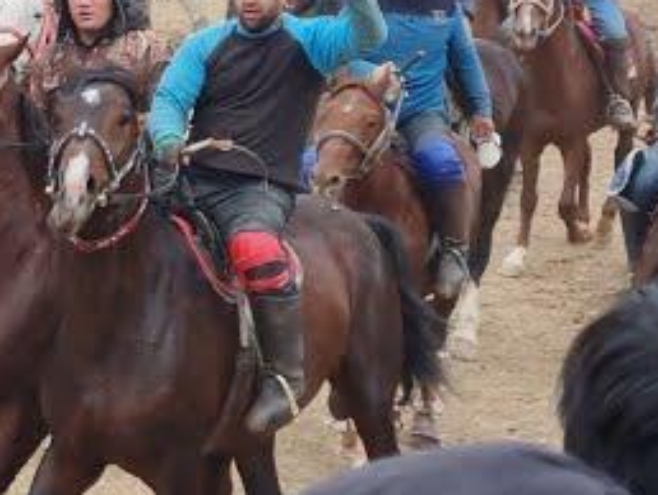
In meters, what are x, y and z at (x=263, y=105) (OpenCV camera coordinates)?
(-0.23, -0.49, 8.14)

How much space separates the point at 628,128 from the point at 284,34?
643 centimetres

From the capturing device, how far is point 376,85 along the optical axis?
973 centimetres

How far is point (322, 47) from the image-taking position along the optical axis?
818cm

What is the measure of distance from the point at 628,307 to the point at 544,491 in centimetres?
56

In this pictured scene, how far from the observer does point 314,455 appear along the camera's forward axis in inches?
415

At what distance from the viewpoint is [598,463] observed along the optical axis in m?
2.15

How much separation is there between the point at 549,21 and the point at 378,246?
17.5 feet

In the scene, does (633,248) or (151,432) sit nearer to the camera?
(151,432)

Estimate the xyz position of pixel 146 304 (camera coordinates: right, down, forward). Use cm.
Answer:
(-59, 19, 760)

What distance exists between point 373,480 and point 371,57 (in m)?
9.06

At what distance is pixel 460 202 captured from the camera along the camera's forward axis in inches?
405

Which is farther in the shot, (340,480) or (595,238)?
(595,238)

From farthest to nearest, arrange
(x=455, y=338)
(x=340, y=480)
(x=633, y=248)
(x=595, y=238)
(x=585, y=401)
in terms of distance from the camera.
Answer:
(x=595, y=238), (x=455, y=338), (x=633, y=248), (x=585, y=401), (x=340, y=480)

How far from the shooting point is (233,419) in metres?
7.80

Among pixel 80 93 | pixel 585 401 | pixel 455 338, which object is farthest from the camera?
pixel 455 338

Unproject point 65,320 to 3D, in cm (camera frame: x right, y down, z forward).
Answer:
(-86, 24, 763)

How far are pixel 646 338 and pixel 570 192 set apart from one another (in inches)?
485

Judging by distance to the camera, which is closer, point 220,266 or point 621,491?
point 621,491

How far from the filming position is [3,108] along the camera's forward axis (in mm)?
8058

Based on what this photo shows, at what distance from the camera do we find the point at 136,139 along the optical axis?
7.56 m

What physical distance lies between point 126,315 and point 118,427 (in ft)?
1.19

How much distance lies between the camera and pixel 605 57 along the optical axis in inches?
560
